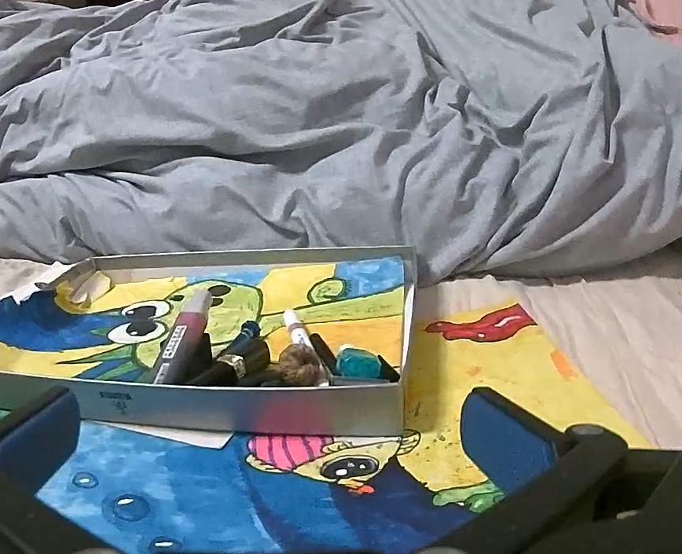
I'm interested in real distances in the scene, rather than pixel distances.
the spot at pixel (42, 343) / the spot at pixel (453, 12) distance	26.7in
range to the spot at pixel (453, 12)	30.1in
which farther the spot at pixel (633, 298) or the spot at pixel (282, 15)	the spot at pixel (282, 15)
the spot at pixel (164, 372) depth value	14.9in
the spot at pixel (42, 343) depth	18.5in
